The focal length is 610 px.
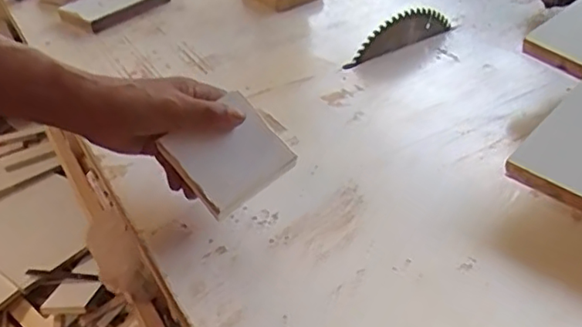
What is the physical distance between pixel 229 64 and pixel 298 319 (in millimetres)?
383

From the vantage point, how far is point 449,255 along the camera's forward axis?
447mm

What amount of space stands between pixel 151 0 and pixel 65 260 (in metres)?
0.811

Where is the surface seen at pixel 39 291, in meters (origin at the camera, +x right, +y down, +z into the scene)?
(-0.590, 0.302, 1.423)

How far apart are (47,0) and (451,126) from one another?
0.620 m

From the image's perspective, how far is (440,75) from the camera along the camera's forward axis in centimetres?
65.4

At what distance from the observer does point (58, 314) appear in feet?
4.354

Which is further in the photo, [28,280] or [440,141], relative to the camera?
[28,280]

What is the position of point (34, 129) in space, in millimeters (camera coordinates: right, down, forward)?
(-778, -104, 1837)

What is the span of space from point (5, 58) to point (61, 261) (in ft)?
3.619

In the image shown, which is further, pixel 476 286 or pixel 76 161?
pixel 76 161

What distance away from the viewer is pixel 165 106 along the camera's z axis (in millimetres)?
459

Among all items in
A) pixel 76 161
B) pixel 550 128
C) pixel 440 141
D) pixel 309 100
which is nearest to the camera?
pixel 440 141

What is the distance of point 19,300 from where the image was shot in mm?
1375

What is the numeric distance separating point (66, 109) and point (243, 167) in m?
0.137

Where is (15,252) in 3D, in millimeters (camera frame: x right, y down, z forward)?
(-662, 215, 1458)

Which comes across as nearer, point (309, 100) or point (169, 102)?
point (169, 102)

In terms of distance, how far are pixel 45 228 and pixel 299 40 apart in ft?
3.464

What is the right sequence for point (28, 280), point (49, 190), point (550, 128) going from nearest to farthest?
1. point (550, 128)
2. point (28, 280)
3. point (49, 190)

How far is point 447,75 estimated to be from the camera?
2.116 ft

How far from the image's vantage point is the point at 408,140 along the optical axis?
570 millimetres

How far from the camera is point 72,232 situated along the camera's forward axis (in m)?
1.520

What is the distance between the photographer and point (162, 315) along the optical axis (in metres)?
0.682
